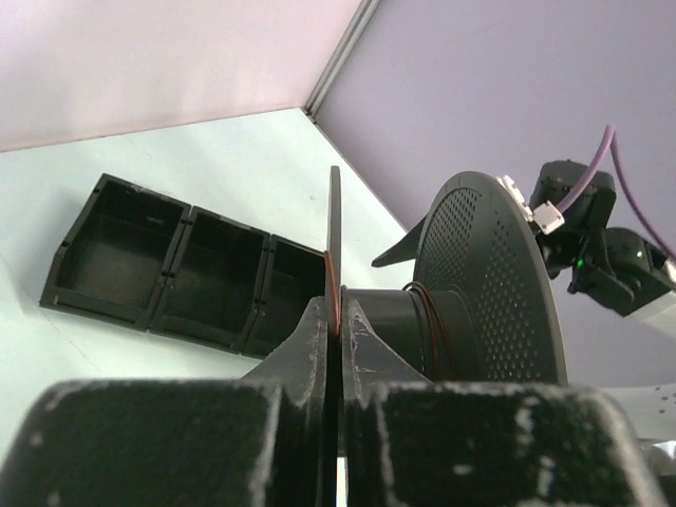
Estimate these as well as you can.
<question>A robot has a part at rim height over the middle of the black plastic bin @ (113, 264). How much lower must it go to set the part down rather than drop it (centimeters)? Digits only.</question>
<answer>7.8</answer>
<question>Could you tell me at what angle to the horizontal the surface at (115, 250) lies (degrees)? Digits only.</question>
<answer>1</answer>
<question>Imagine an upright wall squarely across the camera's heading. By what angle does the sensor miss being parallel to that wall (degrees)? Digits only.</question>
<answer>44</answer>
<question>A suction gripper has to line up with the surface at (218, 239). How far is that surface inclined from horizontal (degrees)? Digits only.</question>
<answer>89</answer>
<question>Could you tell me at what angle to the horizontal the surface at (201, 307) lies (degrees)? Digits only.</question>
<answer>0</answer>
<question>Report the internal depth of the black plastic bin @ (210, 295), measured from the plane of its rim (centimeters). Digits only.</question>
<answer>7.8</answer>
